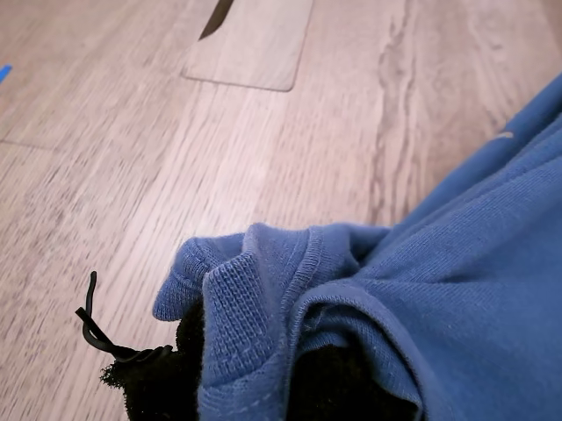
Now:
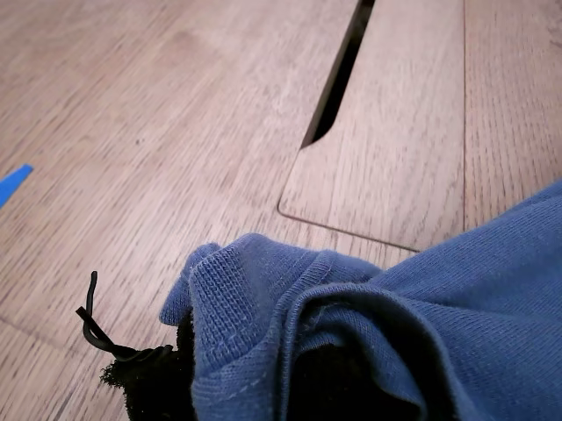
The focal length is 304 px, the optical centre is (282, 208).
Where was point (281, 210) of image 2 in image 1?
[183, 75]
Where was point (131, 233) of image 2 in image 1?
[85, 94]
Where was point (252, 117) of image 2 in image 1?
[165, 23]
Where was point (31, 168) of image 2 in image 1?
[10, 67]
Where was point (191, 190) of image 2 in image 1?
[124, 69]
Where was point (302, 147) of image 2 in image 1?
[199, 40]
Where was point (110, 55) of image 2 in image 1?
out of view
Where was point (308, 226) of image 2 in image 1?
[201, 82]
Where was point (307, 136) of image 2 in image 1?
[203, 33]
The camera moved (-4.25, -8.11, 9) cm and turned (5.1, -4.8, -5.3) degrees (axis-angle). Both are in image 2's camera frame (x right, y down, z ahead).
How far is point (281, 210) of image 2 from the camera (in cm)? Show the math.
In image 1: (183, 75)
Lens distortion: small
With the camera's turn undone = (183, 75) rotated by (-5.1, 4.8, 5.3) degrees = (224, 102)
Parallax in y = 102 - 210 = -108 px
Pixels from centre = 102 - 208 = -106 px
Depth = (focal length * move down - pixels from centre * move ahead) / parallax = (304 * (-8.11) - (-106) * 9) / (-108) = (-2465.44 - (-954)) / (-108) = -1511.44 / (-108) = 14.0 cm
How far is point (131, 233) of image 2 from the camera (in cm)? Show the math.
In image 1: (85, 94)
Lens distortion: small
With the camera's turn undone = (85, 94) rotated by (-5.1, 4.8, 5.3) degrees = (134, 113)
Parallax in y = 113 - 233 = -120 px
Pixels from centre = 113 - 208 = -95 px
Depth = (focal length * move down - pixels from centre * move ahead) / parallax = (304 * (-8.11) - (-95) * 9) / (-120) = (-2465.44 - (-855)) / (-120) = -1610.44 / (-120) = 13.4 cm
